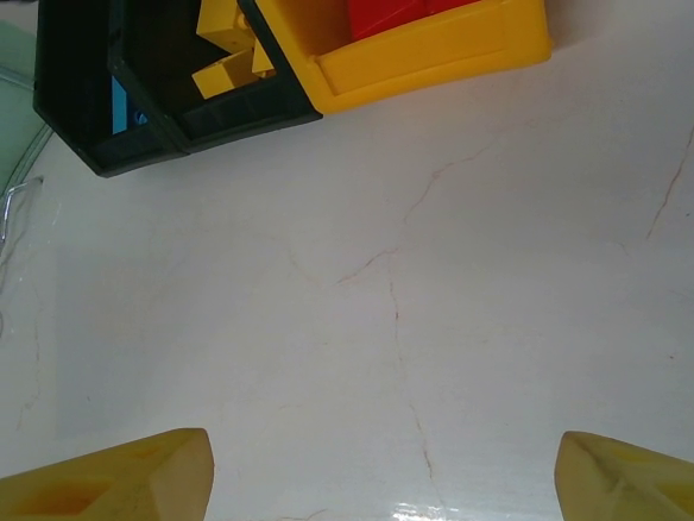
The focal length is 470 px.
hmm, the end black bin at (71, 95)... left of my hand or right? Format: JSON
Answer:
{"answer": "left"}
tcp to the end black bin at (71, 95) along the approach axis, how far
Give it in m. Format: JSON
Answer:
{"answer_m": 0.315}
